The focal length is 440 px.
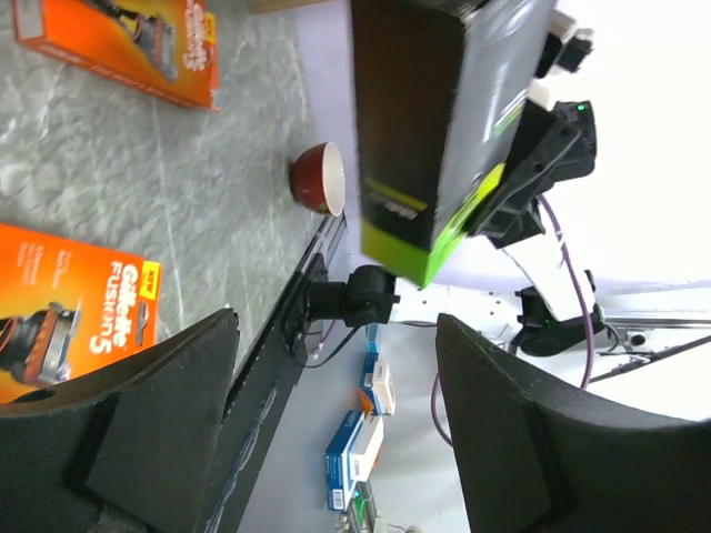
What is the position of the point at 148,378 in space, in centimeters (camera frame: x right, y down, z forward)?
(-4.1, 2.2, 8.6)

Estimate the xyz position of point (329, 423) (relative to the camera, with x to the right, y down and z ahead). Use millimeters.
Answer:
(-47, 294, 828)

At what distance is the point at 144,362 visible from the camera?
9.5cm

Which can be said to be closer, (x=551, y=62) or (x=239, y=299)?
(x=551, y=62)

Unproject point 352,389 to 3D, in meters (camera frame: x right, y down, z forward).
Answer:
(-0.003, 0.276, 1.001)

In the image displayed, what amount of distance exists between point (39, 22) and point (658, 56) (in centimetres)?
78.8

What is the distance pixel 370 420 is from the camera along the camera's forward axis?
0.955 metres

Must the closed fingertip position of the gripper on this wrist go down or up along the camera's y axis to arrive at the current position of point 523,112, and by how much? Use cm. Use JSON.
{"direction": "up", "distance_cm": 14.3}

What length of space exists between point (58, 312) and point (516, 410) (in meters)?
0.280

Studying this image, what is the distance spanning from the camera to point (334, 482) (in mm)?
795

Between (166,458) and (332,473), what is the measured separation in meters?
0.780

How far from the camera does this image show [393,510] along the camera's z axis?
144.5 centimetres

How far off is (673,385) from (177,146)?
102.6cm

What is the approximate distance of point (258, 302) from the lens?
564 millimetres

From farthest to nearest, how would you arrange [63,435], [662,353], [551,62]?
[662,353] → [551,62] → [63,435]

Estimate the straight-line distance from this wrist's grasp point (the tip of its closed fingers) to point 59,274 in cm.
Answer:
20.8

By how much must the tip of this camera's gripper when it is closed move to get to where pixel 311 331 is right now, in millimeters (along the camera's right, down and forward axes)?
(-65, 86, 582)

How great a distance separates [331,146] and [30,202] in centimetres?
46.6

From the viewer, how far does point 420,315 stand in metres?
0.647

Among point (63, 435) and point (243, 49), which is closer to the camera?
point (63, 435)

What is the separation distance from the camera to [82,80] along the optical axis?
0.309 m

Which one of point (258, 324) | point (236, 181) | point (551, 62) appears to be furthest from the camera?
point (258, 324)

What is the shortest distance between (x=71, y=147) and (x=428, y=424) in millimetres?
1224

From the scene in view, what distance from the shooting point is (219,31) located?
0.482 metres

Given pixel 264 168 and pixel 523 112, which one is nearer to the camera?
pixel 523 112

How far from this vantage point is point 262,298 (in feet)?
1.897

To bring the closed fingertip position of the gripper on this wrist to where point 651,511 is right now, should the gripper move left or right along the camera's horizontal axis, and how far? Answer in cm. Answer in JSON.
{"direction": "right", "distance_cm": 3.8}
